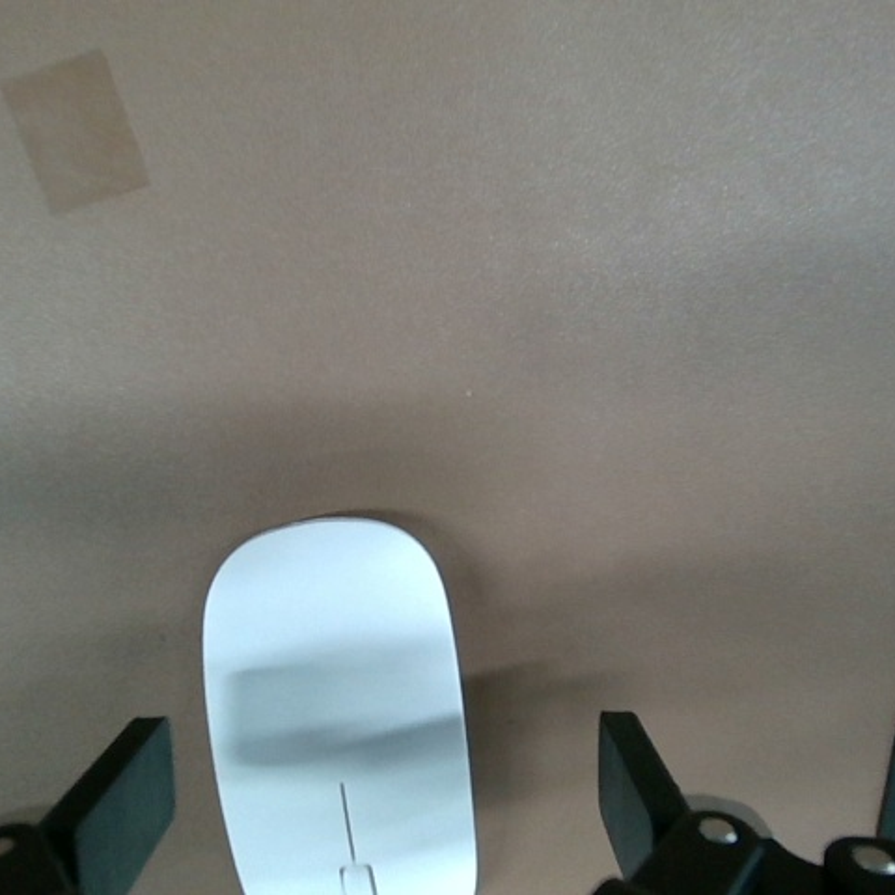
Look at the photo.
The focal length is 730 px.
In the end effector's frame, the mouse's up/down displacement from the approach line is 1.8 cm up.
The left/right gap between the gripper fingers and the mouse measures 1.3 cm left.
